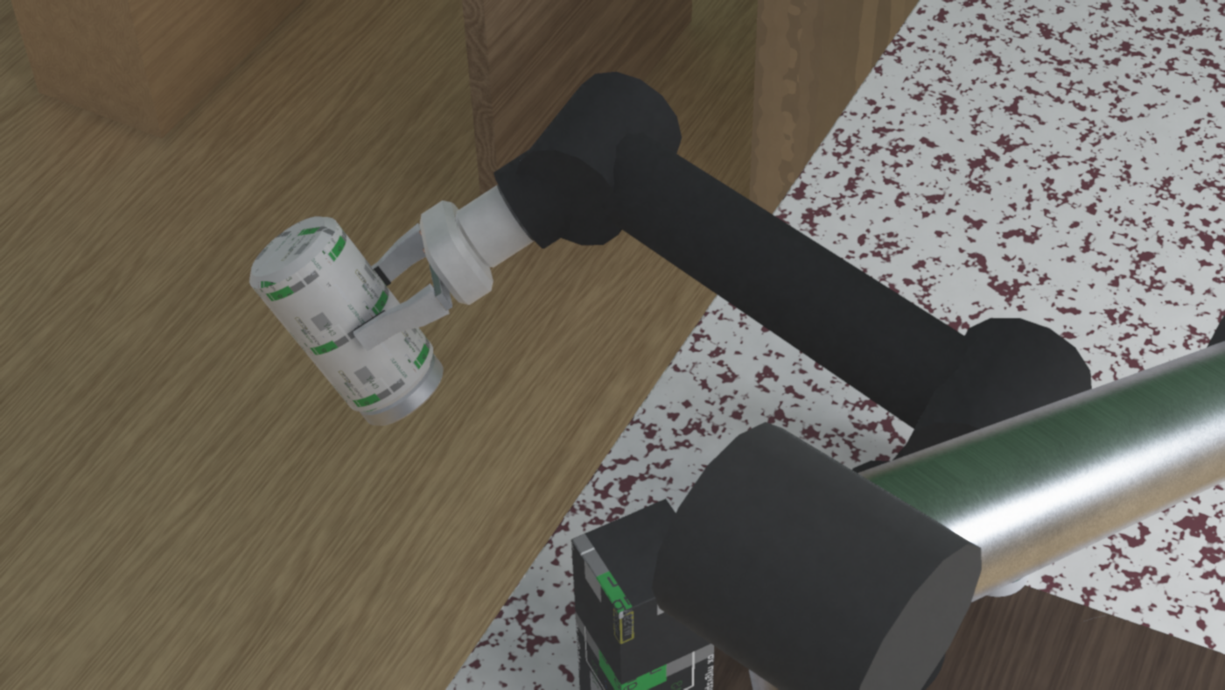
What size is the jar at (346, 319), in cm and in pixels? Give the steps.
True size ~ 16.2 cm
Edges: (279, 235), (417, 408)
Apparent size = sqrt((417 - 279)**2 + (408 - 235)**2) = 221 px
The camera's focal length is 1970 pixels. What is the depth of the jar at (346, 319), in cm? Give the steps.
Depth = focal length * true size / apparent size = 1970 * 16.2 / 221 = 144.4 cm
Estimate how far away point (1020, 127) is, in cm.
181.6
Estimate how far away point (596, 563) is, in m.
1.25
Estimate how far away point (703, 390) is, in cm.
160.6
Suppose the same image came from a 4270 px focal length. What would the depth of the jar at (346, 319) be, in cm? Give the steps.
Depth = focal length * true size / apparent size = 4270 * 16.2 / 221 = 313.0 cm
